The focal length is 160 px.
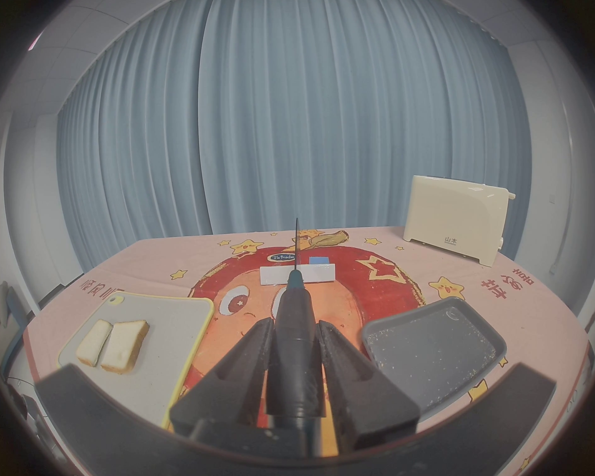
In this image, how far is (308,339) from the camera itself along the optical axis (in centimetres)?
6.6

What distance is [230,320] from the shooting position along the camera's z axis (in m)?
0.18

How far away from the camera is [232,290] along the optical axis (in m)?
0.24

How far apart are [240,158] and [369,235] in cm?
80.7

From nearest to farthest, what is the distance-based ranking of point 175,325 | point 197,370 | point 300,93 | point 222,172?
1. point 197,370
2. point 175,325
3. point 300,93
4. point 222,172

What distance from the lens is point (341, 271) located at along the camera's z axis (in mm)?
272

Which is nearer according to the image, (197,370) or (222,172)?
(197,370)

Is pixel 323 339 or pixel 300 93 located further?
pixel 300 93

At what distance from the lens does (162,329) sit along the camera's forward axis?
0.15 meters

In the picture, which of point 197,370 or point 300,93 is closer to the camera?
point 197,370

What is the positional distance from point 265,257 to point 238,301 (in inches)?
5.24

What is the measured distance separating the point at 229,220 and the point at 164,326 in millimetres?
895

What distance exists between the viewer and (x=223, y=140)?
0.82 metres

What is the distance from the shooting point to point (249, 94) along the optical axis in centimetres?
73.9

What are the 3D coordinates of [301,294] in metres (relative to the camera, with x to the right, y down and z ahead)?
(0.002, 0.032, 0.088)

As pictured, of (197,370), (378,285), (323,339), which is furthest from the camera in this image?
(378,285)

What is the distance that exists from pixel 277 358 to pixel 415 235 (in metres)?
0.41

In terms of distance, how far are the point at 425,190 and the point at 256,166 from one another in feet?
2.86

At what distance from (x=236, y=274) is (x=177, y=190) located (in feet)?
3.25

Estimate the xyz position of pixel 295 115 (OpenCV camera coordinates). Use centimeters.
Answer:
(-1.2, -67.7, 76.7)

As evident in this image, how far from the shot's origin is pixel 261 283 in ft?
0.81

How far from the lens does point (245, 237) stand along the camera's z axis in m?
0.45

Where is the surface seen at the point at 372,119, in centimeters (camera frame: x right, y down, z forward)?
(41.4, -65.4, 73.0)
